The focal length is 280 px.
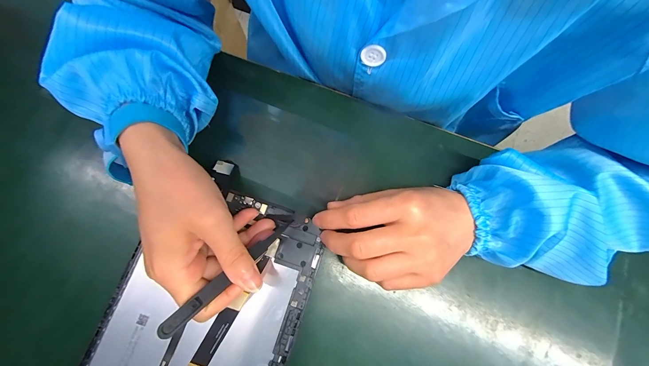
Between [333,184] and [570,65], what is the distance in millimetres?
204

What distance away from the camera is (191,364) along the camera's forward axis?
22.2cm

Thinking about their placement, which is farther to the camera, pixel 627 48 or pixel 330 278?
pixel 330 278

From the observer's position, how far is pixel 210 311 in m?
0.189

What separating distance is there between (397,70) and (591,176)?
0.174 meters

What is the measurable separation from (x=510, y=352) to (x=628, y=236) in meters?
0.135

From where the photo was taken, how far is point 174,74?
225mm

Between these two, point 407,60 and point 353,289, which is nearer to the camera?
point 407,60

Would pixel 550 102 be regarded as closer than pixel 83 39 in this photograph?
No

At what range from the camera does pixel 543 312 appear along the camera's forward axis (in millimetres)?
260

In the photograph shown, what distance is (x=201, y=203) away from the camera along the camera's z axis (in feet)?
0.595

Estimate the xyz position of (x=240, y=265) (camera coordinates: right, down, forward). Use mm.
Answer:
(-56, 55, 188)

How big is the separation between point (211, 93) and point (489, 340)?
329 millimetres

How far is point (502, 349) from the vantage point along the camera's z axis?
25.1cm

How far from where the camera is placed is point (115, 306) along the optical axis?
0.755 ft

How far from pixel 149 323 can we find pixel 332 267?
0.516 ft

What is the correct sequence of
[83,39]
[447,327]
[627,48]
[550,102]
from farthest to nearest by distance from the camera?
[447,327]
[550,102]
[83,39]
[627,48]

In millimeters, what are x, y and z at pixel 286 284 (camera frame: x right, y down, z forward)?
(-32, 85, 236)

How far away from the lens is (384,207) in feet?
0.675

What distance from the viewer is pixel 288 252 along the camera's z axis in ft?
0.791

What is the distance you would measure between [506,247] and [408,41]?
0.178 metres

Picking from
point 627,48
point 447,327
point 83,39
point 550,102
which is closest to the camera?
point 627,48

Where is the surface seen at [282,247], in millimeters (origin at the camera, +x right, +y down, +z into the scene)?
(-36, 56, 242)
